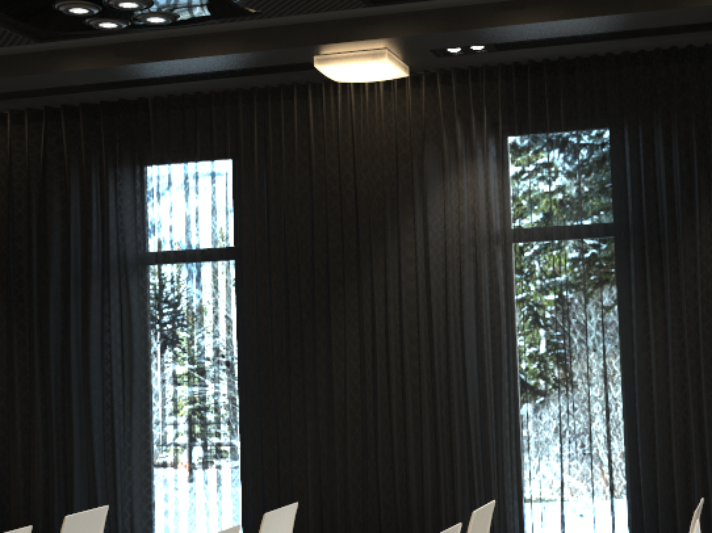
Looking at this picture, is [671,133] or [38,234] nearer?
[671,133]

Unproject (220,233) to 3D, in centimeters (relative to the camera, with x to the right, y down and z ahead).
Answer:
(-95, -24, 841)

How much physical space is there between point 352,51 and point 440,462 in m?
2.76

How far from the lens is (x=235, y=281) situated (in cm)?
836

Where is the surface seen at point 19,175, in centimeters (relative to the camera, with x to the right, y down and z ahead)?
(-248, -68, 897)

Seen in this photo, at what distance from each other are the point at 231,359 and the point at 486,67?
2.68m

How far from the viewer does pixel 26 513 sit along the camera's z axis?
8.77 m

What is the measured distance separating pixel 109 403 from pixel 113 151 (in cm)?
182

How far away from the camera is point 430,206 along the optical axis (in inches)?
309

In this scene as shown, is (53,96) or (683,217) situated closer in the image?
(683,217)

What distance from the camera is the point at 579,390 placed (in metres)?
7.44

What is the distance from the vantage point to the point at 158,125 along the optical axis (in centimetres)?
857

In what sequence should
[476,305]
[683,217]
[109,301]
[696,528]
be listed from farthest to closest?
1. [109,301]
2. [476,305]
3. [683,217]
4. [696,528]

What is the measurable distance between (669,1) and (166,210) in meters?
3.85

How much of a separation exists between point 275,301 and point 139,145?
1.54 m

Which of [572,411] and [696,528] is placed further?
[572,411]

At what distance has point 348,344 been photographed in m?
7.97

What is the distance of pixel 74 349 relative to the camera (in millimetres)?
8678

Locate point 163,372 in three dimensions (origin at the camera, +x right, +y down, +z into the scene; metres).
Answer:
(-1.35, 0.75, 8.40)

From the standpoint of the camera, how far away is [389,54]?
7.55 meters

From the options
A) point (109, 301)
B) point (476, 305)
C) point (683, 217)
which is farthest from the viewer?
point (109, 301)

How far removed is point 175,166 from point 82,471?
7.57ft

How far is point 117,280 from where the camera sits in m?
8.67
